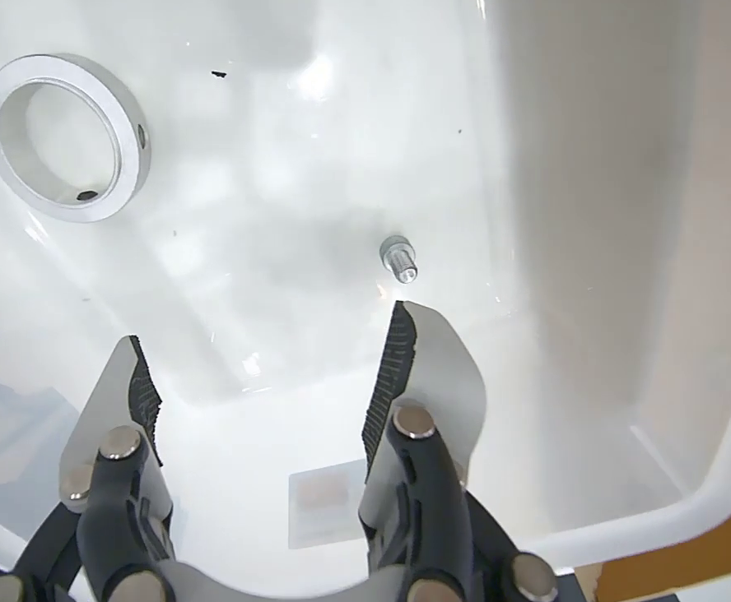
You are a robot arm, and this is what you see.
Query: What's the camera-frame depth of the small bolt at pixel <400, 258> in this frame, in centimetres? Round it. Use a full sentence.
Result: The small bolt at pixel <400, 258> appears at a camera distance of 15 cm.
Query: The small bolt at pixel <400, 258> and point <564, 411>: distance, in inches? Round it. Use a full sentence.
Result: The 3D distance between the small bolt at pixel <400, 258> and point <564, 411> comes to 3 in.
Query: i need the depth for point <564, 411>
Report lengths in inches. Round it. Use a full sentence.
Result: Relative to the camera, point <564, 411> sits at a depth of 6 in.
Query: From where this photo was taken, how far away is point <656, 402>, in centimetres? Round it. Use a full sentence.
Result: From the viewpoint of this photo, point <656, 402> is 12 cm away.
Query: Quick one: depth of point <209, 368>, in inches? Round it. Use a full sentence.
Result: The camera is separated from point <209, 368> by 7 in.
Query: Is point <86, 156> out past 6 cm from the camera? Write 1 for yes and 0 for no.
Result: 1
